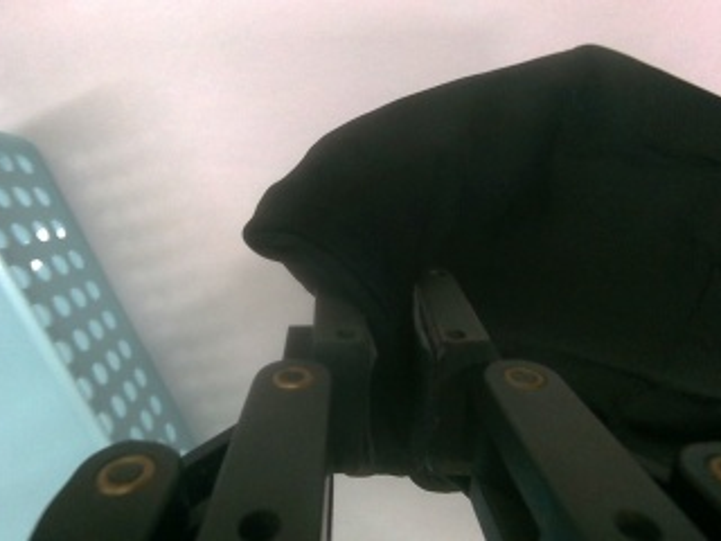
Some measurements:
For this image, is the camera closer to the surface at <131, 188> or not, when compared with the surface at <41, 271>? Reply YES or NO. NO
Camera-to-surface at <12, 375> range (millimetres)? The camera is 232 millimeters from the surface at <12, 375>.
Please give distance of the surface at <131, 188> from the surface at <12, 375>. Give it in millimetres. Best guess: 111 millimeters.
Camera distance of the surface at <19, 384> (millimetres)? I'd estimate 233 millimeters.
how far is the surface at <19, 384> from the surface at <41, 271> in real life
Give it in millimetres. Best guess: 96 millimeters.
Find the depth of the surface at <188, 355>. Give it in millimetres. Estimated at 245 millimeters.
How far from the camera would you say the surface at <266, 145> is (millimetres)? That's 233 millimeters.
